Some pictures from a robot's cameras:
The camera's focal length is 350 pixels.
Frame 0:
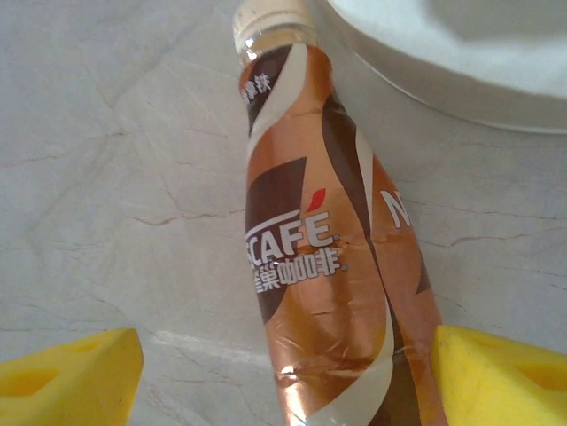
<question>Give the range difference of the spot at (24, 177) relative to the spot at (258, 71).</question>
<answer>7.9 cm</answer>
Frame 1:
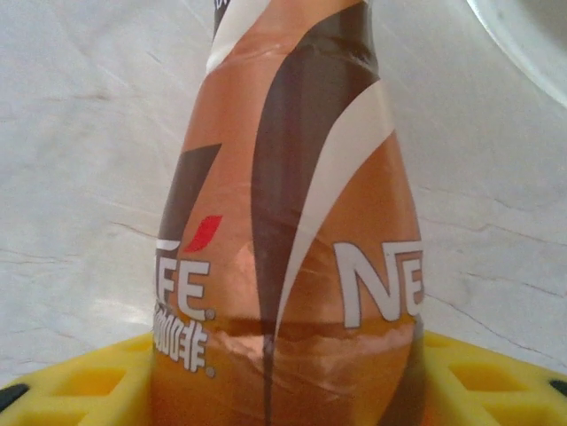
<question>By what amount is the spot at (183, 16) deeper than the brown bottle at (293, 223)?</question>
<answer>5.6 cm</answer>
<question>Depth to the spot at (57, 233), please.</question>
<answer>12.9 cm</answer>
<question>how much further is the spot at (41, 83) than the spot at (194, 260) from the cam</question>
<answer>6.1 cm</answer>
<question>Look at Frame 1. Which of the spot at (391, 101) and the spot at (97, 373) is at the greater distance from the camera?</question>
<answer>the spot at (391, 101)</answer>
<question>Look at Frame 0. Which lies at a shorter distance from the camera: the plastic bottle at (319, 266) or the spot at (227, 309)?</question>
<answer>the plastic bottle at (319, 266)</answer>
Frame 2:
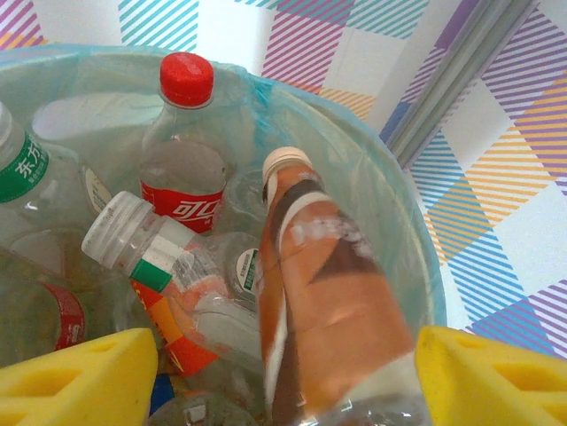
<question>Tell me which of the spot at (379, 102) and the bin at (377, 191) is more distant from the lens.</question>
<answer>the spot at (379, 102)</answer>
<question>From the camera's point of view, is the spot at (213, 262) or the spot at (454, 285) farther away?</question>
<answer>the spot at (454, 285)</answer>
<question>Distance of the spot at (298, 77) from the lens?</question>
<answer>47.8 cm</answer>
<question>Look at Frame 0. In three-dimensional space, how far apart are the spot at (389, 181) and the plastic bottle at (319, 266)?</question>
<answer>4.2 cm</answer>
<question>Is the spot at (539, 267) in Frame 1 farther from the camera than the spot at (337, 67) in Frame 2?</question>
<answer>no</answer>
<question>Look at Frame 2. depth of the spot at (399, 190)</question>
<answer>19.9 cm</answer>
